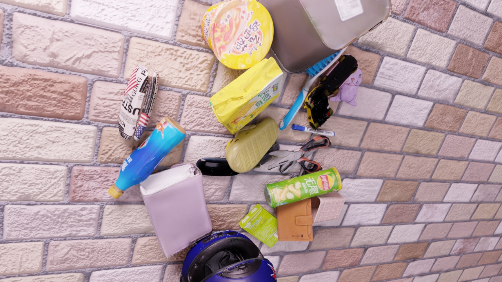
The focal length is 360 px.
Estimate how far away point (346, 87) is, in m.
0.976
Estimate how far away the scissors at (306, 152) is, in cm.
105.9
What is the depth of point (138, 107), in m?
0.728
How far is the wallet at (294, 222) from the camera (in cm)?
107.2
